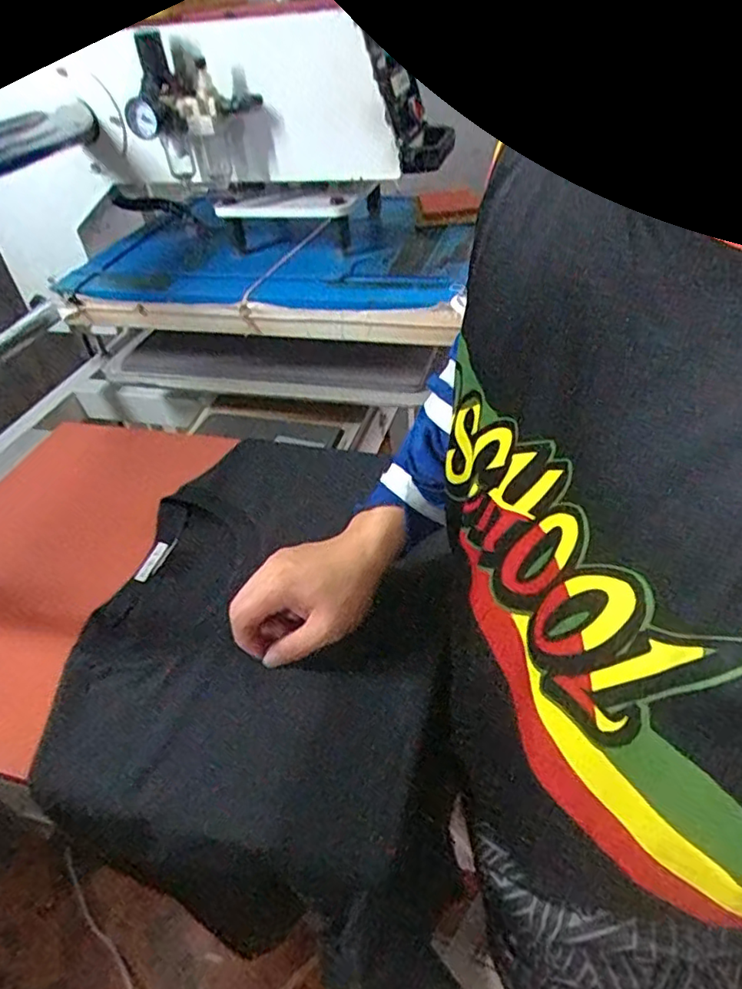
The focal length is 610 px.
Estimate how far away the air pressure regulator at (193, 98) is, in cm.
68.9
